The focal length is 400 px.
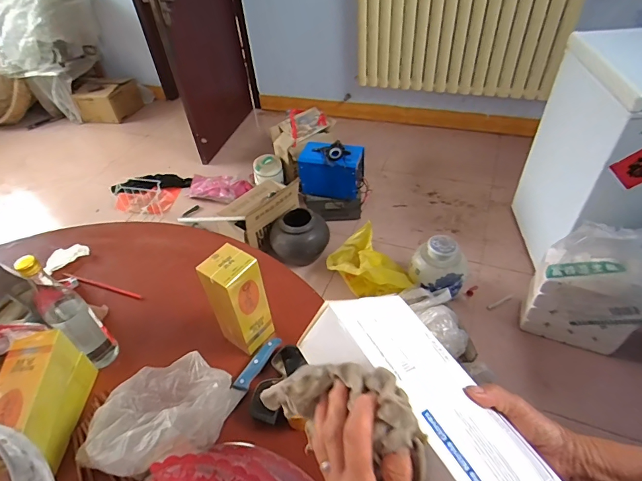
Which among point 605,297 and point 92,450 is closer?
point 92,450

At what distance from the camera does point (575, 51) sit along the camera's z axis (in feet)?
4.454

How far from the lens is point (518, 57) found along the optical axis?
2.244 m

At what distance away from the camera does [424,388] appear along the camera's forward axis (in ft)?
1.111

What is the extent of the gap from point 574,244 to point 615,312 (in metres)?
0.260

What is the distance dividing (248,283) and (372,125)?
231.8cm

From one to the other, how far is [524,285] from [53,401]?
1.731 metres

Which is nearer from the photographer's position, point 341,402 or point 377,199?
point 341,402

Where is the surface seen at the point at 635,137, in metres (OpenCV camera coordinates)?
(0.914, -0.303, 1.203)

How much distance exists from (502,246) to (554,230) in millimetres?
238

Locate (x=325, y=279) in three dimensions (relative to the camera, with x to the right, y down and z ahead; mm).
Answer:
(16, 182, 1861)

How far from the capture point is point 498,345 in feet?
4.943

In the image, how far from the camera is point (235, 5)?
8.250 feet

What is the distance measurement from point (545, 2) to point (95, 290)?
233.0cm

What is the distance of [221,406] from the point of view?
60.0cm

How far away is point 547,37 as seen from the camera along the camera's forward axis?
83.94 inches

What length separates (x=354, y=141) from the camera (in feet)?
9.229

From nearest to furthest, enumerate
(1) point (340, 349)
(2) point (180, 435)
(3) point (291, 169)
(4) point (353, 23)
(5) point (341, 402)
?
(5) point (341, 402), (1) point (340, 349), (2) point (180, 435), (3) point (291, 169), (4) point (353, 23)

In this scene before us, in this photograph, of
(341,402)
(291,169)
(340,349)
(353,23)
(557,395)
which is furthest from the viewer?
(353,23)

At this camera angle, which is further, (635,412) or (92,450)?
(635,412)

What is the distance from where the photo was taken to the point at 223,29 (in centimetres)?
240.9

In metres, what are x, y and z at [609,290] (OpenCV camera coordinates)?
(0.872, 0.152, 1.246)

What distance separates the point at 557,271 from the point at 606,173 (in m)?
0.349
